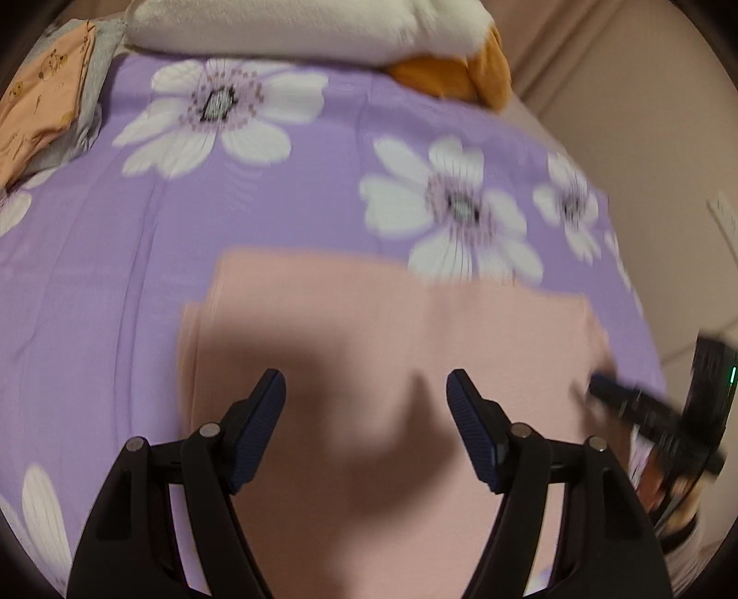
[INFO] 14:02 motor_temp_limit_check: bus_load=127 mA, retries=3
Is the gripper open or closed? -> The gripper is open.
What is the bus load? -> 127 mA
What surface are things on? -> A purple floral bedsheet
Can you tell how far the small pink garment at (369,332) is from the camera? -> 6.9 inches.
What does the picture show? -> A pink cloth lies on a purple sheet with white flowers, with black gripper jaws in front and other fabric items at the far end.
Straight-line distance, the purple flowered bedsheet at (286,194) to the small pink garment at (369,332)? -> 5.2 inches.
